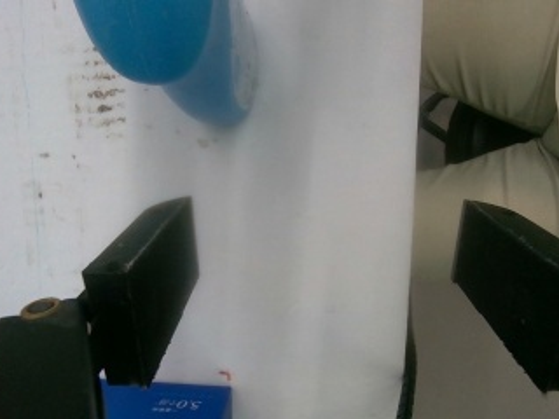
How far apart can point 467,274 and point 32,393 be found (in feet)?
0.341

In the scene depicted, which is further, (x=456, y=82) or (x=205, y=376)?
(x=456, y=82)

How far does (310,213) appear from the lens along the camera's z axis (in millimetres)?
293

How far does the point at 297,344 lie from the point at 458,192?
0.256 metres

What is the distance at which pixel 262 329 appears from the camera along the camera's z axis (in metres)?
0.304

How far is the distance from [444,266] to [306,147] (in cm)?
24.5

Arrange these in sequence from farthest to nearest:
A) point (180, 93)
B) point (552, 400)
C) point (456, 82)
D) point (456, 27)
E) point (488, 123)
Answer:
1. point (552, 400)
2. point (488, 123)
3. point (456, 82)
4. point (456, 27)
5. point (180, 93)

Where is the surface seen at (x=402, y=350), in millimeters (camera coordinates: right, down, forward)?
(99, 113, 302)

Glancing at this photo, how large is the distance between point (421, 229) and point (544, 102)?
20.1cm

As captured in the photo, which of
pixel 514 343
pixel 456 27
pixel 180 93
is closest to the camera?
pixel 514 343

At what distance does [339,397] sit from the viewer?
1.008 ft

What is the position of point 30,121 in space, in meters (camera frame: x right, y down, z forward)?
(-0.193, -0.069, 0.295)

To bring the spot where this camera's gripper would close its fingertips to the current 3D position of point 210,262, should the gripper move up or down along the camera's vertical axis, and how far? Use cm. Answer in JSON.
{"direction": "down", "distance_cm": 3.6}

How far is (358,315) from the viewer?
11.81 inches

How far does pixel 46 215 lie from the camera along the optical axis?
0.302 m

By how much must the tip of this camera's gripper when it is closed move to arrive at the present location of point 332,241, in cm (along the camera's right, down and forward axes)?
(2.9, 1.9, 18.3)

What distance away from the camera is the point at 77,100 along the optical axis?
0.292 metres

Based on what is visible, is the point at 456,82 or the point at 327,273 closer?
the point at 327,273

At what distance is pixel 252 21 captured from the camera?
0.280 m

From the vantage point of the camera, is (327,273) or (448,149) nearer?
(327,273)

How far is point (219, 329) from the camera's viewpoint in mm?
306

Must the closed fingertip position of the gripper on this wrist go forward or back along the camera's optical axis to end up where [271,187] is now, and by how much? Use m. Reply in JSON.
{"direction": "forward", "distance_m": 0.180}

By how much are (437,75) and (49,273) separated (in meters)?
0.445

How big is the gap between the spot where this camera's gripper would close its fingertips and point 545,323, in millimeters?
58

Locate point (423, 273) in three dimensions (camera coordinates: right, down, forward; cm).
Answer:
(17.2, 7.6, 44.6)

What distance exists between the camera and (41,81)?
0.957ft

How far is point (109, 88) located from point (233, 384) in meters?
0.255
